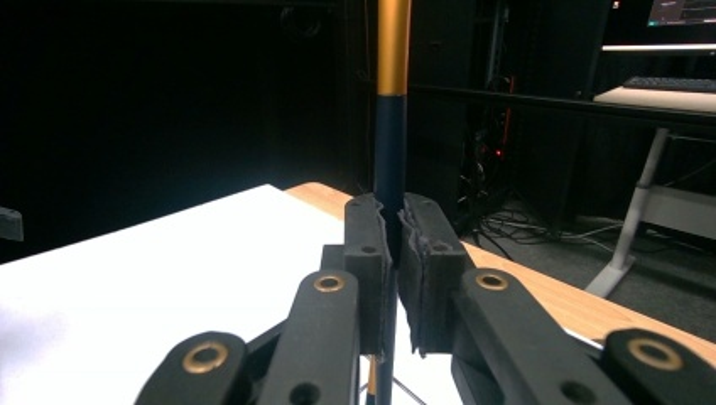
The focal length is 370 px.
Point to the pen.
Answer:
(390, 108)

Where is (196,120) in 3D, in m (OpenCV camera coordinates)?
(-0.467, -0.243, 1.068)

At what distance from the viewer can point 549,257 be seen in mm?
1619

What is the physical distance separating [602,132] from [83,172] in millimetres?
1999

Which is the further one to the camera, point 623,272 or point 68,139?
point 623,272

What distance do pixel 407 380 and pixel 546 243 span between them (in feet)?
5.46

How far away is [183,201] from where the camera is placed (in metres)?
1.09

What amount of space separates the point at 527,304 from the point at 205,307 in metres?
0.37

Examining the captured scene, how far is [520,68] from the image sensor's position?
71.53 inches

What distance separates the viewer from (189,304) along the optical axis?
14.77 inches

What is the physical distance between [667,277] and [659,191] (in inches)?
16.39

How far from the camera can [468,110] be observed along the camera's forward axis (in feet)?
5.79

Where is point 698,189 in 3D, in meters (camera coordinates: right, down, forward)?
(1.324, -0.054, 1.410)

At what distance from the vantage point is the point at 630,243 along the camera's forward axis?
4.602 ft

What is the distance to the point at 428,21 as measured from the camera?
1401 mm

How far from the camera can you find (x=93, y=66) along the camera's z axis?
2.868ft

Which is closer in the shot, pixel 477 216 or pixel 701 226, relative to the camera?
pixel 701 226

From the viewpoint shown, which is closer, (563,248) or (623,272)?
(623,272)
